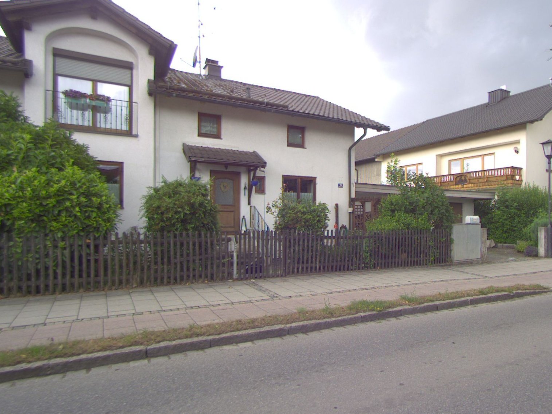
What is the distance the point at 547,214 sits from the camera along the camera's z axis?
14.8 m

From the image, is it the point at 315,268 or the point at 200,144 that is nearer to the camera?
the point at 315,268

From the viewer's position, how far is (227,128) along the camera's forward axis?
1228 cm

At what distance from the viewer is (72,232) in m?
6.53

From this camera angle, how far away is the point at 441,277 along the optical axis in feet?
25.9

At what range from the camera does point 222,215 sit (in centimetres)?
1231

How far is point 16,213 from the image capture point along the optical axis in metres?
6.23

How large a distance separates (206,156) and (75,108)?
148 inches

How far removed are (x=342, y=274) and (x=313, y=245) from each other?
38.5 inches

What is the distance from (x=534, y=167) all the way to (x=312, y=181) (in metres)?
15.5

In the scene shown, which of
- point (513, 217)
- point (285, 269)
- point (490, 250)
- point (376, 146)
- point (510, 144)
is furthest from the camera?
point (376, 146)

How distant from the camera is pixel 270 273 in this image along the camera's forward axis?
28.1 ft

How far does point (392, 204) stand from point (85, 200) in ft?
25.9

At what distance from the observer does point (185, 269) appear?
24.0 feet

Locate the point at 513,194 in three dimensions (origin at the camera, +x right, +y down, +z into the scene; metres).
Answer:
(11.94, -0.61, 17.15)

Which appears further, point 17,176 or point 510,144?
point 510,144

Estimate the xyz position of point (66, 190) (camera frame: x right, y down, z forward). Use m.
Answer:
(-3.65, -0.27, 6.63)

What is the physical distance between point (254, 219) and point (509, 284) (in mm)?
7919

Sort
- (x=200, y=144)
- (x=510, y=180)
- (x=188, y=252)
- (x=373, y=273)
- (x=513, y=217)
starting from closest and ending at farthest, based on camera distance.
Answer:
(x=188, y=252), (x=373, y=273), (x=200, y=144), (x=513, y=217), (x=510, y=180)

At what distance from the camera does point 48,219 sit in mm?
6441

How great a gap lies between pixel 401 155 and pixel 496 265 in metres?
19.8

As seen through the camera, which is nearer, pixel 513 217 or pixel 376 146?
pixel 513 217

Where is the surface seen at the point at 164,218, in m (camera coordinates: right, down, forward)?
(-2.21, 0.22, 7.36)
